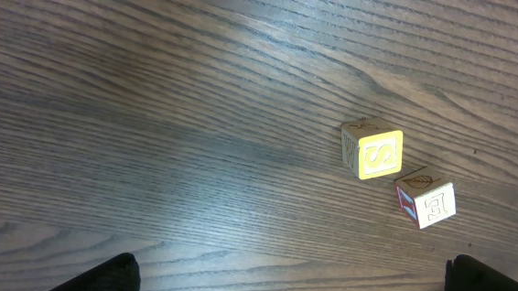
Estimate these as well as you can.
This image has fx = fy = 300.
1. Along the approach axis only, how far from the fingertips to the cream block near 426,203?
The cream block near 426,203: 11.0 cm.
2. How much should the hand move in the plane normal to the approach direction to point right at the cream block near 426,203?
Move 10.0 cm right and 4.7 cm down.
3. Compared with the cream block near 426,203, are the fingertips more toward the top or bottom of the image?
The fingertips are nearer the bottom of the image than the cream block near 426,203.
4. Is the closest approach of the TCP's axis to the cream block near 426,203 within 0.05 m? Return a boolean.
false
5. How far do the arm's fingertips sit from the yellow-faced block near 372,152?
About 11.4 cm straight-line.
